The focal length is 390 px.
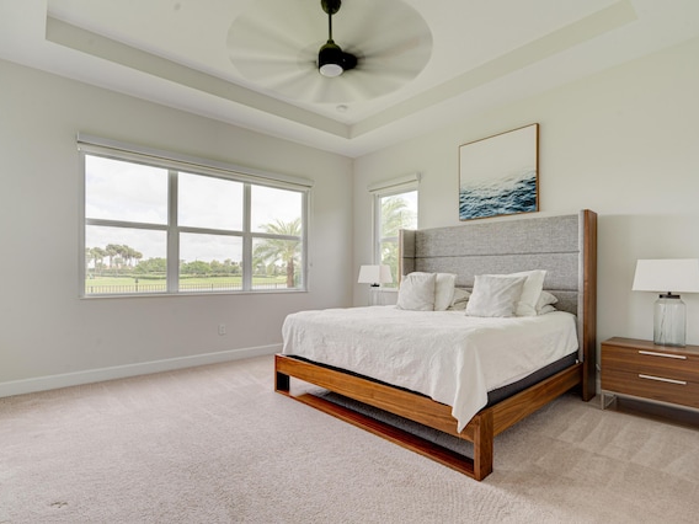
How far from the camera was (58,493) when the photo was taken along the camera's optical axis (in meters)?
1.81

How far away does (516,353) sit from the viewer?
238 cm

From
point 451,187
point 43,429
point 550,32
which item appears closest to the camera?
point 43,429

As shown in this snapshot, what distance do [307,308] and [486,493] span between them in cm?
361

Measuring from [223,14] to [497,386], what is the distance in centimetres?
319

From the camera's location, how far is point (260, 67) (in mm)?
2282

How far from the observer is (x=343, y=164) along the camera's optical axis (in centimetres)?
567

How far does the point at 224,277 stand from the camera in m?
4.46

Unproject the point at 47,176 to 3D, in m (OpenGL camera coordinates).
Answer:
(-2.63, 0.74, -3.33)

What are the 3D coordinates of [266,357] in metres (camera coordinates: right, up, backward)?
(-1.00, -1.14, -4.61)

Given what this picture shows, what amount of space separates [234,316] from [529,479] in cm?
340

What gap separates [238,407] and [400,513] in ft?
5.32

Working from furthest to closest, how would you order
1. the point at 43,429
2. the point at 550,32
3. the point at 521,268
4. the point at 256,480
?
the point at 521,268 > the point at 550,32 > the point at 43,429 > the point at 256,480

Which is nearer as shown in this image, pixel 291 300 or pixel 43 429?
pixel 43 429

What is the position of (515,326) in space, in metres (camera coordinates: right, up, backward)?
(1.07, -0.42, -2.50)

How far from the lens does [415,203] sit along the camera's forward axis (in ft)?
16.4

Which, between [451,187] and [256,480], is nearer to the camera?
[256,480]

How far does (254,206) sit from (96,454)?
315cm

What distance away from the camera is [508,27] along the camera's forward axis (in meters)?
3.02

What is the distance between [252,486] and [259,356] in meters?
2.83

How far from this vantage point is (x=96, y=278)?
3605 millimetres

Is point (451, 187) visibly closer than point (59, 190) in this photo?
No

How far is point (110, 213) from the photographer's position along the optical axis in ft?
12.1
